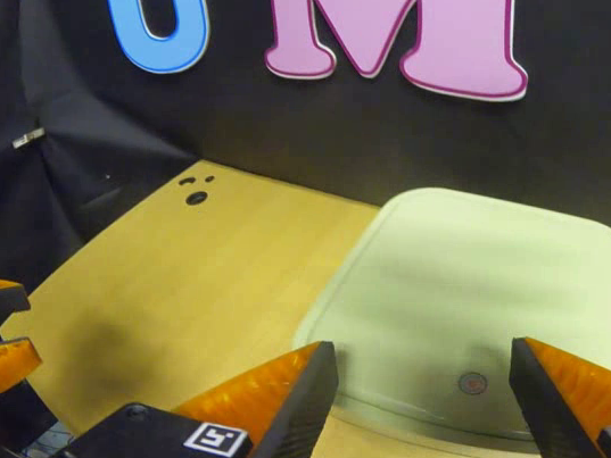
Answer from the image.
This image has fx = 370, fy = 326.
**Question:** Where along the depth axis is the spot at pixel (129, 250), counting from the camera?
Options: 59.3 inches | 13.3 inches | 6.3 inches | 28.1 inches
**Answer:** 28.1 inches

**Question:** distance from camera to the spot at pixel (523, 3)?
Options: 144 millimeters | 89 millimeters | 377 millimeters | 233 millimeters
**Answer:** 233 millimeters

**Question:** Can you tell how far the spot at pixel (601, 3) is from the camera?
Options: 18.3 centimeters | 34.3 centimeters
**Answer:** 18.3 centimeters

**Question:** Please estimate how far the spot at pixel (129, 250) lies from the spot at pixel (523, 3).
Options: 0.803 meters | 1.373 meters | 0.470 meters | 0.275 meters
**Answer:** 0.803 meters

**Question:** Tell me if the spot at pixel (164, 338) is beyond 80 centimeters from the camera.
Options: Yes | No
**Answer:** No

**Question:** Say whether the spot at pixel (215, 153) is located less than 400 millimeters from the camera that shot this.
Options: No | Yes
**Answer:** No

